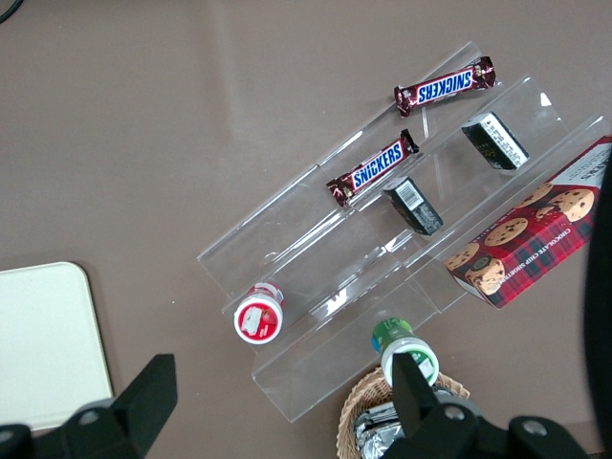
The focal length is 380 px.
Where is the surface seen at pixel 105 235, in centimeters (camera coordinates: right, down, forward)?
(-30.9, 1.4, 57.2)

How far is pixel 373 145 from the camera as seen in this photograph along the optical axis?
56.6 cm

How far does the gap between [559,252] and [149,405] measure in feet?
1.244

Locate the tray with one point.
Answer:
[43,344]

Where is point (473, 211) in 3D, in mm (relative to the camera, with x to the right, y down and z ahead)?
(231, -21, 542)

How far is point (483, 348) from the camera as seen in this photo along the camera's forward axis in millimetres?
601

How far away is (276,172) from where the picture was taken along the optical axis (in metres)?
0.572

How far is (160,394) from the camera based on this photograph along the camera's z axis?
0.410 feet

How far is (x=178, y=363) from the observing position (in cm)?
59.5

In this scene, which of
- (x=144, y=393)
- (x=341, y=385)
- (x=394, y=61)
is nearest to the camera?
(x=144, y=393)

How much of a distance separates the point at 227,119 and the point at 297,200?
0.525 ft

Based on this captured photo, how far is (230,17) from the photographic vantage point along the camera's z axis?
0.551 m

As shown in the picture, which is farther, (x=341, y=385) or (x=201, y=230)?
(x=201, y=230)

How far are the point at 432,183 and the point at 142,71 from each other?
46.0 centimetres

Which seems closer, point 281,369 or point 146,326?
point 281,369

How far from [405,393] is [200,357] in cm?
53.5

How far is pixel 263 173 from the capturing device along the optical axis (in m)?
0.572

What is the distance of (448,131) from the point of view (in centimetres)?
55.3
